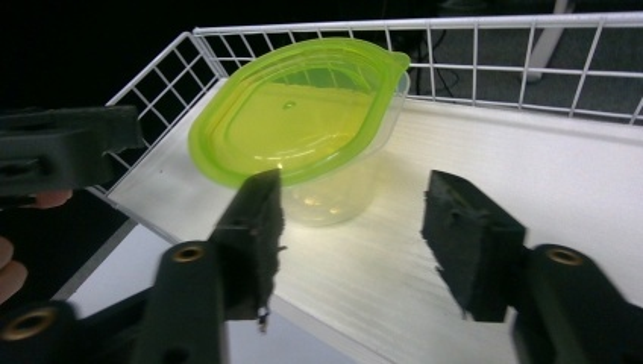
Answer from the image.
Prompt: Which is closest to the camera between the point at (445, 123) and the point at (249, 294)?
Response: point at (249, 294)

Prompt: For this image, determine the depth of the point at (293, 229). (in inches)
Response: 7.5

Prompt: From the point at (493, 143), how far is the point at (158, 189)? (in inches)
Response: 9.3

